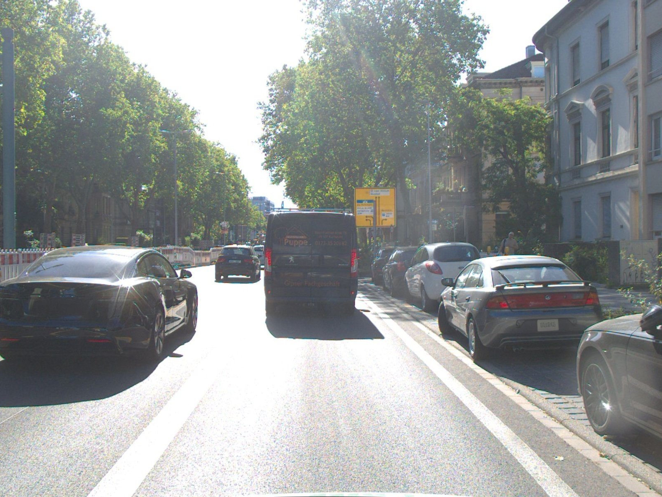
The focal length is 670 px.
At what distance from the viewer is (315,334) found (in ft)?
38.3

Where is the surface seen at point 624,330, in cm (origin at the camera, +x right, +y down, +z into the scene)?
(226, 60, 518)

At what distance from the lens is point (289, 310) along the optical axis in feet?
45.3

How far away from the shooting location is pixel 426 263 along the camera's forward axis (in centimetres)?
1569

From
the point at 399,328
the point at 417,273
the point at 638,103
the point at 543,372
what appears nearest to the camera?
the point at 543,372

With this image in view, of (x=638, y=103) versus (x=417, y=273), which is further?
(x=638, y=103)

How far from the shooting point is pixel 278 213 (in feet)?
53.5

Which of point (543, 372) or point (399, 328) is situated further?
point (399, 328)

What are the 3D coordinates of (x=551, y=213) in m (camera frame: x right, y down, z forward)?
(11.81, -1.75, 35.85)

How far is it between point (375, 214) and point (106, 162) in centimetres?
2169

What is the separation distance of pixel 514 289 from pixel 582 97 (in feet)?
90.8

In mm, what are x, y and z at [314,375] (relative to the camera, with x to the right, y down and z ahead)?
(-200, 1453, 8055)

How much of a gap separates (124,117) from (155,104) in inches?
588

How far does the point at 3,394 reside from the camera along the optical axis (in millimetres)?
6736

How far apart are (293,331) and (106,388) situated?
16.8ft

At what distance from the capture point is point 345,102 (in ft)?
115

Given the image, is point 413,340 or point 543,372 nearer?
point 543,372

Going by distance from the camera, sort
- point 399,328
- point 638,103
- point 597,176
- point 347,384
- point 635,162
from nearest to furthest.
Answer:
point 347,384 < point 399,328 < point 638,103 < point 635,162 < point 597,176

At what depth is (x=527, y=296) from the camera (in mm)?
8421

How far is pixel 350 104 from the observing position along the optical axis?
114 ft

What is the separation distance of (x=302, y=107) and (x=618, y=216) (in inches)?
671

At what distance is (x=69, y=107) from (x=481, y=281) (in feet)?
166

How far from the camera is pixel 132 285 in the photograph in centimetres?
807
